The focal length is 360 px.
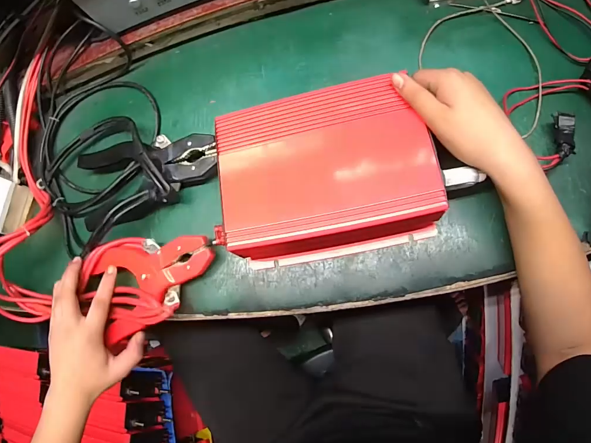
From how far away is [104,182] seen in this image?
17.91 inches

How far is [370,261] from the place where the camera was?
0.366m

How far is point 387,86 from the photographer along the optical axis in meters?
0.322

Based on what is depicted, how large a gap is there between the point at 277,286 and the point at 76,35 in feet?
1.611

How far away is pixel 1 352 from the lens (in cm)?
60.6

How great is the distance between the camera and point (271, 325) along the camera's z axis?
36.87 inches

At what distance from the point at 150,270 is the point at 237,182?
0.383m

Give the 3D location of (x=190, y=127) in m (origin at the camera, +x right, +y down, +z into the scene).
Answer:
(-0.132, -0.119, 0.433)

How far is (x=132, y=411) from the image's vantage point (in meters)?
0.564

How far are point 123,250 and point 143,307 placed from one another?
7.8 centimetres

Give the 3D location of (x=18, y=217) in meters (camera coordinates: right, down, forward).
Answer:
(-0.427, 0.004, 0.443)

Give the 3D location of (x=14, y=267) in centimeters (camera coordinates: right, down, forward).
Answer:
(-46.6, 9.3, 47.2)

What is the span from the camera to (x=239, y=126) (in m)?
0.348

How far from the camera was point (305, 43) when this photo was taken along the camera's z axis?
420 mm

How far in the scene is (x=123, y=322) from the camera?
38.0cm
